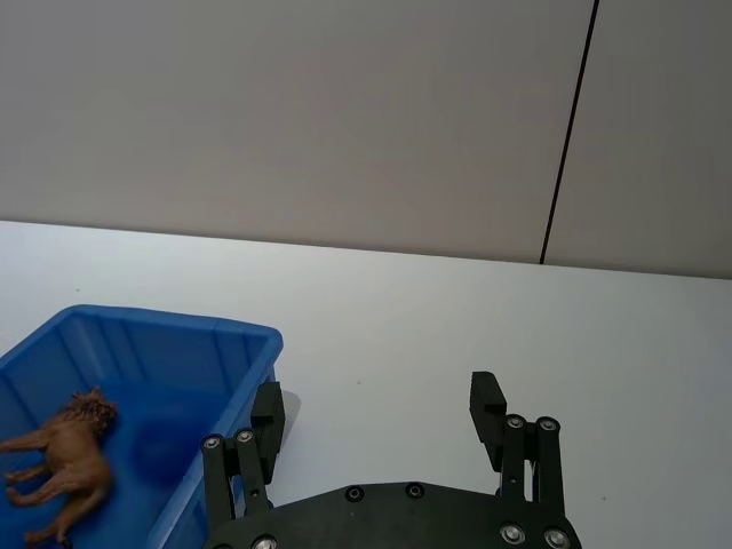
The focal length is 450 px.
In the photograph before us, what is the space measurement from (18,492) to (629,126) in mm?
580

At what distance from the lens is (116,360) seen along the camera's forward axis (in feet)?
1.195

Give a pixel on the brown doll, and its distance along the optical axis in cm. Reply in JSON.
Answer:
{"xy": [69, 447], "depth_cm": 28.8}

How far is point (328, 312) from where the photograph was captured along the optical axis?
0.458 meters

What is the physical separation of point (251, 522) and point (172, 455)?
240mm

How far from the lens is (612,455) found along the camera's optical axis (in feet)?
1.028

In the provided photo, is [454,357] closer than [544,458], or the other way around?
[544,458]

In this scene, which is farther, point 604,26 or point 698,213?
point 698,213

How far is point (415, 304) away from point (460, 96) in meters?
0.216

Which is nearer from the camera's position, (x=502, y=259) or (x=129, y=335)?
(x=129, y=335)

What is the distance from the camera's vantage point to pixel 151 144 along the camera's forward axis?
0.551 metres

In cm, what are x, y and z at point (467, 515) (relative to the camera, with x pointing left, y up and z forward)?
(-2.5, -5.8, 10.8)

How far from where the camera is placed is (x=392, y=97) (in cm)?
46.7

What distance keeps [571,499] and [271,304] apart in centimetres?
31.5

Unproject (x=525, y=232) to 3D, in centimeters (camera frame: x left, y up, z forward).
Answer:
(-18.5, 4.9, 51.6)

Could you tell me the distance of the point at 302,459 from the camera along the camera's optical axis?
1.038ft

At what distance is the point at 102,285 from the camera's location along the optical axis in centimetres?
50.6

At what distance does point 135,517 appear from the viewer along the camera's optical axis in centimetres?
27.8

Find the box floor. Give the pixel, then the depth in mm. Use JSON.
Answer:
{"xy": [162, 444], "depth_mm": 323}
